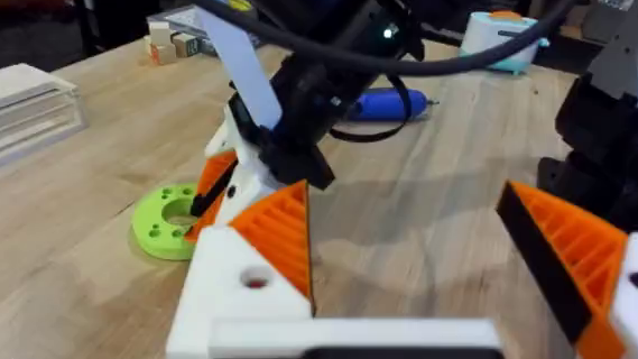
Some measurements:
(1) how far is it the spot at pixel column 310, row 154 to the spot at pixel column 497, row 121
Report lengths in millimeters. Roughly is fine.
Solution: 438 mm
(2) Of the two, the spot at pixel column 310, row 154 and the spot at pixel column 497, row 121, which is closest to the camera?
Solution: The spot at pixel column 310, row 154
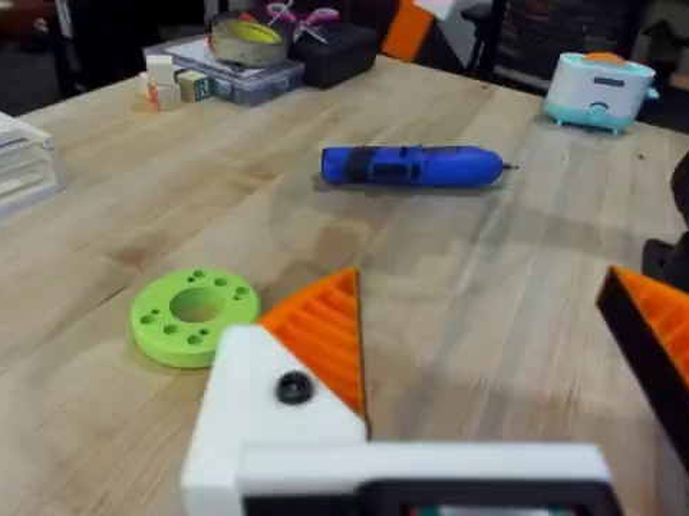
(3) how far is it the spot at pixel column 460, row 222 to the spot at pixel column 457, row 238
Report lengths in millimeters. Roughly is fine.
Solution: 31 mm
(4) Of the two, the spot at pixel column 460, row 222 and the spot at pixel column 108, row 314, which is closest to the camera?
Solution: The spot at pixel column 108, row 314
